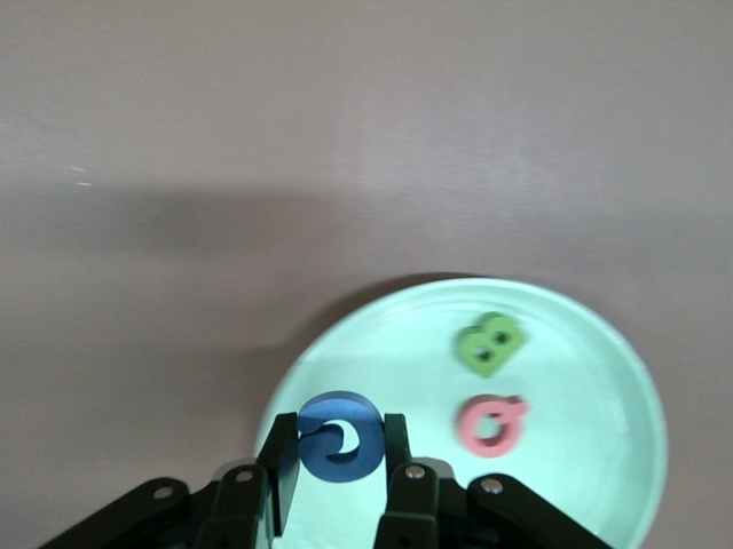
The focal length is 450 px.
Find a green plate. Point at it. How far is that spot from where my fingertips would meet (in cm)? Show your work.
Where the fingertips would meet: pixel (340, 437), depth ≈ 16.4 cm
Green plate: pixel (589, 452), depth ≈ 22.9 cm
Ahead = object depth - fingertip depth = 22.9 - 16.4 = 6.5 cm
Right of the fingertips ≈ 12.5 cm
Down from the fingertips ≈ 3.2 cm
Distance = √(ahead² + right² + down²) = √(6.5² + 12.5² + 3.2²) = 14.4 cm
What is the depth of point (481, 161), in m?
0.211
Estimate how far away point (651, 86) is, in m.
0.209
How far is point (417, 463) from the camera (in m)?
0.119
